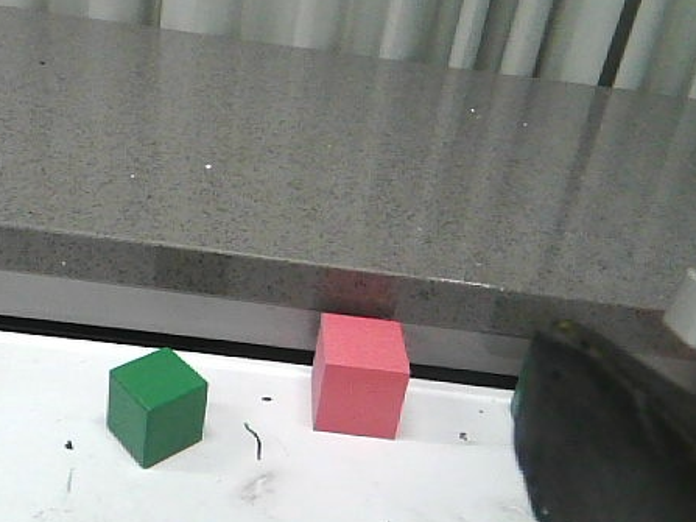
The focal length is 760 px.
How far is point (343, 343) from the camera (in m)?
0.54
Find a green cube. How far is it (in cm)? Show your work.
Position in the image: (158, 398)
Edge pixels: (109, 428), (204, 381)
Size in the image = √((204 − 109)² + (428 − 381)²) = 106 px
True size ≈ 7.4 cm
Depth = focal length × true size / size in the image = 760 × 7.4 / 106 = 53.1 cm
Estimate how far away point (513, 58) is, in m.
1.13
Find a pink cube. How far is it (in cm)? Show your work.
Position in the image: (362, 359)
Edge pixels: (353, 434), (367, 318)
Size in the image = √((367 − 353)² + (434 − 318)²) = 117 px
True size ≈ 8.3 cm
Depth = focal length × true size / size in the image = 760 × 8.3 / 117 = 53.9 cm
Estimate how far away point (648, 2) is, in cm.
108.2
